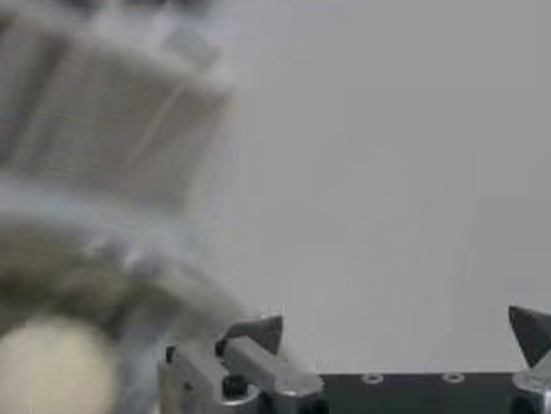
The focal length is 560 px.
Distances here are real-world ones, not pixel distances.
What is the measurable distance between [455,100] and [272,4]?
40.2cm

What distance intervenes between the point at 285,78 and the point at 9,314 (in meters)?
0.507

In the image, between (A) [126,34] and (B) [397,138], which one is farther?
(A) [126,34]

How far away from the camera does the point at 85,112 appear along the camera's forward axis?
128.6 cm

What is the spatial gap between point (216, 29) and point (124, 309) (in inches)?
26.02

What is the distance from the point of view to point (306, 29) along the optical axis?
31.02 inches

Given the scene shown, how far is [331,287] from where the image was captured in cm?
64.5

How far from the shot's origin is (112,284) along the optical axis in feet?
1.359

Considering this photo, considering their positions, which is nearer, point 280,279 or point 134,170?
point 280,279

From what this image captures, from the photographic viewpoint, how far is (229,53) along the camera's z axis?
3.017ft

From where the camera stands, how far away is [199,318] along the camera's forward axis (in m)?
0.425

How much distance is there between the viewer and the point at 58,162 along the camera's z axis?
4.384ft

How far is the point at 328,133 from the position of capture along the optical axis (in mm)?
707

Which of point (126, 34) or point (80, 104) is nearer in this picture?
point (126, 34)

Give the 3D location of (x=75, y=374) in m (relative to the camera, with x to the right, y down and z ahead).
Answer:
(-0.111, 0.095, 0.343)

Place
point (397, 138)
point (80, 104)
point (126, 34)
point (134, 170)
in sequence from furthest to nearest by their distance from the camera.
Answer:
point (80, 104)
point (134, 170)
point (126, 34)
point (397, 138)

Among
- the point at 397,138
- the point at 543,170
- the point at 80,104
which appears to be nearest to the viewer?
the point at 543,170

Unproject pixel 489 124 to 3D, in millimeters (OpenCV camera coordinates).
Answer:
(215, -83, 535)

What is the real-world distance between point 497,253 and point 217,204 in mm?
454

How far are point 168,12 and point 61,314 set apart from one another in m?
0.675

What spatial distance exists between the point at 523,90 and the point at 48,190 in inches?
24.31

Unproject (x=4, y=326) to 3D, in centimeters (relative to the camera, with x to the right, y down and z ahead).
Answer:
(-16.9, 7.5, 38.9)

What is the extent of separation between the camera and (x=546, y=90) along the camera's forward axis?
1.627 ft
